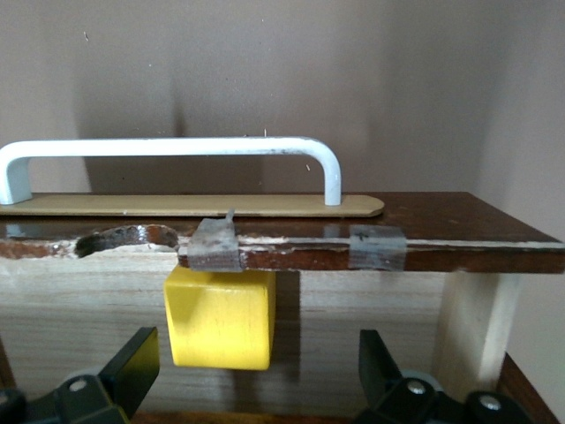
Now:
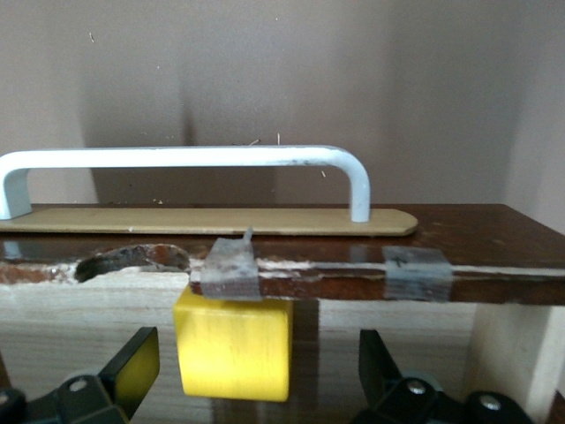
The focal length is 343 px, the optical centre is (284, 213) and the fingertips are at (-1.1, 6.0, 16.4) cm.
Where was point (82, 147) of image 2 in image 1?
[77, 139]
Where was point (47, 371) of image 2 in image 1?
[44, 352]
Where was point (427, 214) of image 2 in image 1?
[395, 199]
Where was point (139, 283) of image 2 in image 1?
[132, 266]
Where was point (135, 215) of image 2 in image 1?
[129, 201]
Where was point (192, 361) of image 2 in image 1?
[181, 333]
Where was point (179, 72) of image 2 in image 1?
[170, 70]
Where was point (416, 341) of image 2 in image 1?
[389, 319]
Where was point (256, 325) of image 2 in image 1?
[239, 299]
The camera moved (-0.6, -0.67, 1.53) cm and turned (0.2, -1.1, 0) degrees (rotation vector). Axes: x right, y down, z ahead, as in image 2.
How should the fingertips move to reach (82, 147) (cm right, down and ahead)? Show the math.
Match in image 1: (77, 139)
Lens distortion: small
Without the rotation = (77, 139) rotated by (-0.2, 1.1, 0) degrees = (86, 141)
Shift in y = 141 − 147 = -6 px, too small to triangulate
Estimated depth ≈ 30.3 cm
Right of the camera ≈ -18.1 cm
Down from the camera ≈ -5.9 cm
From the fingertips = (right, down, depth) − fingertips = (-18.1, -5.9, 30.3) − (-1.1, 6.0, 16.4) = (-17.0, -11.9, 13.9) cm
Between the fingers? no
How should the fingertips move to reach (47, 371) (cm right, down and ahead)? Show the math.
Match in image 1: (44, 352)
Lens distortion: small
Without the rotation = (44, 352) rotated by (-0.2, 1.1, 0) degrees = (53, 352)
Shift in y = 352 − 371 = -19 px
Pixels from centre = 352 − 213 = 139 px
Depth = (focal length × move down − pixels from centre × move ahead) ÷ shift = (343 × (-0.67) − 139 × 1.53) ÷ (-19) = (-229.81 − 212.67) ÷ (-19) = -442.48 ÷ (-19) = 23.3 cm
Right of the camera ≈ -16.4 cm
Down from the camera ≈ 10.9 cm
From the fingertips = (right, down, depth) − fingertips = (-16.4, 10.9, 23.3) − (-1.1, 6.0, 16.4) = (-15.3, 4.9, 6.9) cm
Between the fingers? no
